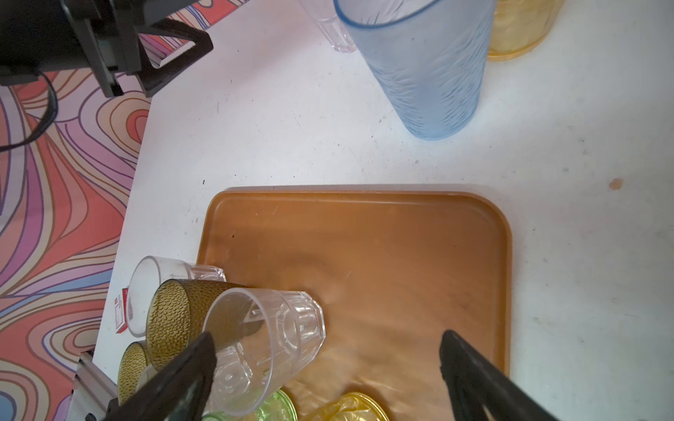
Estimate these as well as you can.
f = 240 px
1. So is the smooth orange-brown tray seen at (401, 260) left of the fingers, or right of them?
right
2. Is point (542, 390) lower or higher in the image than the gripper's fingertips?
lower
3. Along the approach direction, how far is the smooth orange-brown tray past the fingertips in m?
around 0.112 m
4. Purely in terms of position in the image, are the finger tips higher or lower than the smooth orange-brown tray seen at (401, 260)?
lower
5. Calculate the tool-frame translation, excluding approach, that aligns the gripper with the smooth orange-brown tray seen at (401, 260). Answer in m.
0.074 m right and 0.050 m down
